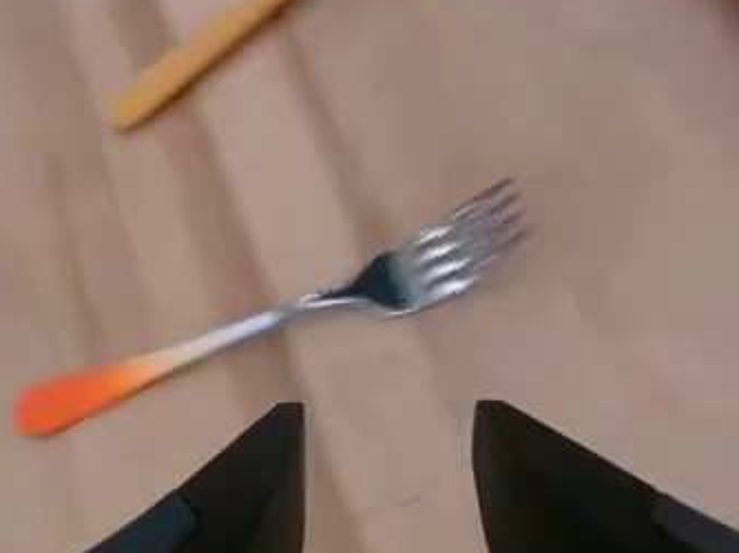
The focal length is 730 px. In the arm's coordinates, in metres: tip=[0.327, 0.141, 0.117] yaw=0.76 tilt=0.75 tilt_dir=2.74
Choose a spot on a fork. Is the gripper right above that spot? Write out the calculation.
Fork: at (434, 268)
Where the gripper would land: (490, 483)
Offset right in the image ≈ -0.014 m
Offset up in the image ≈ 0.070 m
Image right, in the arm's axes = (cos(yaw), sin(yaw)) = (cos(0.76), sin(0.76)) = (0.725, 0.689)
Image up, in the arm's axes = (-sin(yaw), cos(yaw)) = (-0.689, 0.725)
Move = offset right * image right + offset up * image up = -0.014 * (0.725, 0.689) + 0.070 * (-0.689, 0.725) = (-0.058, 0.041) m
New position = tip + move = (0.327, 0.141) + (-0.058, 0.041) = (0.269, 0.182) m
Length of the move = sqrt((-0.058)^2 + 0.041^2) = 0.071 m
Lined up (within 0.02 m)? 0.071 >= 0.02, so no
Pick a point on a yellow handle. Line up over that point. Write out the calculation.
Yellow handle: at (189, 60)
Where the gripper would land: (490, 483)
Offset right in the image ≈ -0.109 m
Offset up in the image ≈ 0.170 m
Image right, in the arm's axes = (cos(yaw), sin(yaw)) = (cos(0.76), sin(0.76)) = (0.725, 0.689)
Image up, in the arm's axes = (-sin(yaw), cos(yaw)) = (-0.689, 0.725)
Move = offset right * image right + offset up * image up = -0.109 * (0.725, 0.689) + 0.170 * (-0.689, 0.725) = (-0.196, 0.048) m
New position = tip + move = (0.327, 0.141) + (-0.196, 0.048) = (0.131, 0.189) m
Length of the move = sqrt((-0.196)^2 + 0.048^2) = 0.202 m
Lined up before the move (within 0.02 m)? 0.202 >= 0.02, so no
